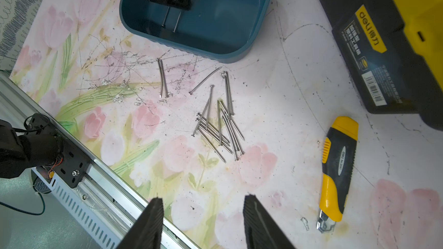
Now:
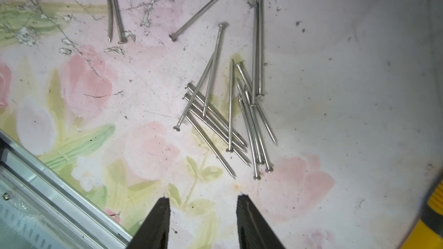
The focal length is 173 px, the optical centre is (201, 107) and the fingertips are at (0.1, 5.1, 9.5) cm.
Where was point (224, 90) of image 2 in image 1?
[215, 115]
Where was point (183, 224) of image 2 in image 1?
[197, 201]
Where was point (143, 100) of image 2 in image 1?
[175, 124]
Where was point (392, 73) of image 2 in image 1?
[287, 99]
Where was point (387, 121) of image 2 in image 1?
[292, 121]
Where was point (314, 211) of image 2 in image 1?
[271, 178]
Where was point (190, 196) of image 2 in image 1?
[201, 180]
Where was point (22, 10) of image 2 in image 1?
[118, 87]
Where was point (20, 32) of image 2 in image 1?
[115, 96]
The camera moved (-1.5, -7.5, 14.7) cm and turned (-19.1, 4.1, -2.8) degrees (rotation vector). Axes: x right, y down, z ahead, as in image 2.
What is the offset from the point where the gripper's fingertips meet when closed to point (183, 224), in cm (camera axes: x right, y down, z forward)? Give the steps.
Same point in image 1: (197, 201)
Lens distortion: small
Without the rotation = (197, 201) rotated by (19.1, -4.1, 2.8) degrees = (183, 135)
Disparity in y = 135 - 224 = -89 px
Pixels from centre = 135 - 107 = 28 px
Depth = (focal length · move down - pixels from centre · move ahead) / disparity = (173 · (-7.5) - 28 · 14.7) / (-89) = (-1297.5 - 411.6) / (-89) = -1709.1 / (-89) = 19.2 cm
Right of the camera ≈ -2.1 cm
Down from the camera ≈ 12.2 cm
Offset = (right, down, depth) - fingertips = (-2.1, 12.2, 19.2) - (0.1, 5.1, 9.5) = (-2.2, 7.1, 9.7) cm
Would closing now pinch that exact spot? no
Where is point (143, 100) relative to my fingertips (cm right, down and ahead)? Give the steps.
Same point in image 1: (175, 124)
Lens distortion: small, but non-square pixels can throw off triangulation
Depth by eye ≈ 16.9 cm
Right of the camera = (x - centre x) · depth / focal length = (143 - 201) · 16.9 / 173 = -5.7 cm
Down from the camera = (y - centre y) · depth / focal length = (100 - 107) · 16.9 / 173 = -0.7 cm
Offset = (right, down, depth) - fingertips = (-5.7, -0.7, 16.9) - (0.1, 5.1, 9.5) = (-5.8, -5.8, 7.4) cm
Would closing now pinch that exact spot? no
